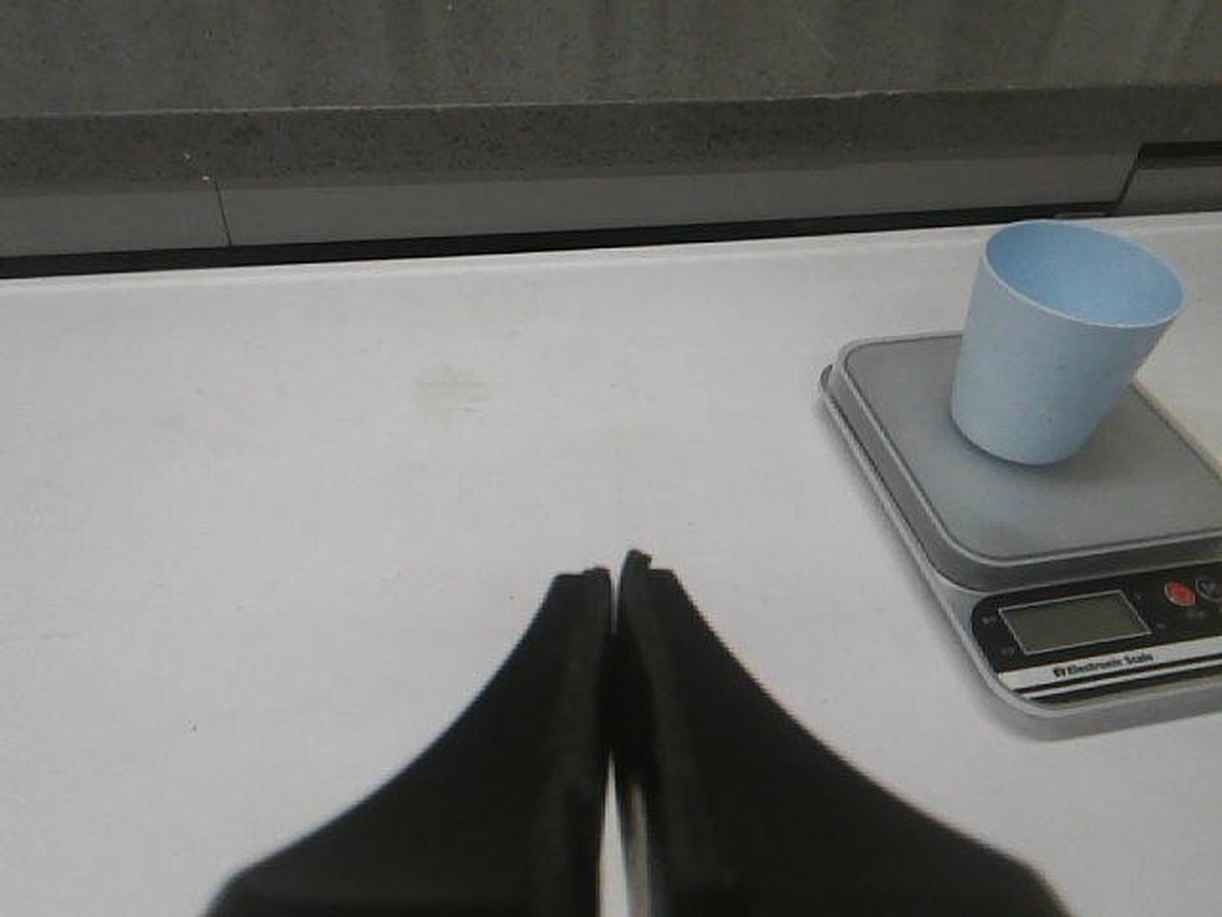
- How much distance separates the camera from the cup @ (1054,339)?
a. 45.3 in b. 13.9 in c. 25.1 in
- b.
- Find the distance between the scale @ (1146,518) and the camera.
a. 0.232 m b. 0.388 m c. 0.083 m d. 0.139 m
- b.
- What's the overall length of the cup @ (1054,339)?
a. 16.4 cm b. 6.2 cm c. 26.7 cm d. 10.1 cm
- d.
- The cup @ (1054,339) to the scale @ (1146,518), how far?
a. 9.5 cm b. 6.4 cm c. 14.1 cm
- a.
